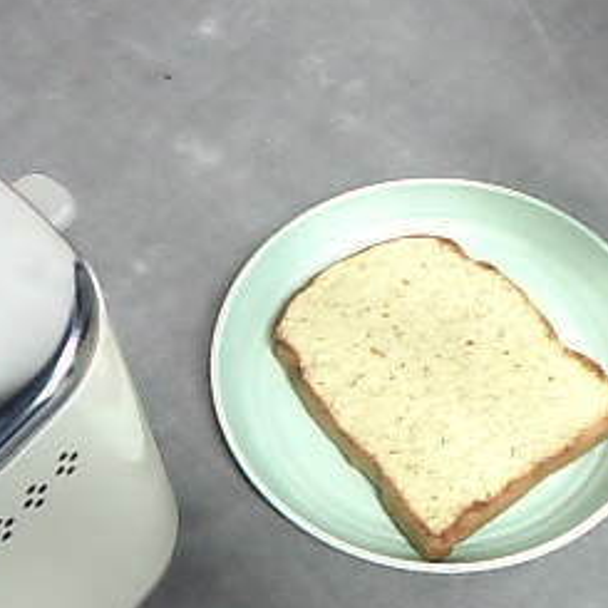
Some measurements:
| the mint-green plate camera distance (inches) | 21 |
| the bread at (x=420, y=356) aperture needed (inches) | 4 |
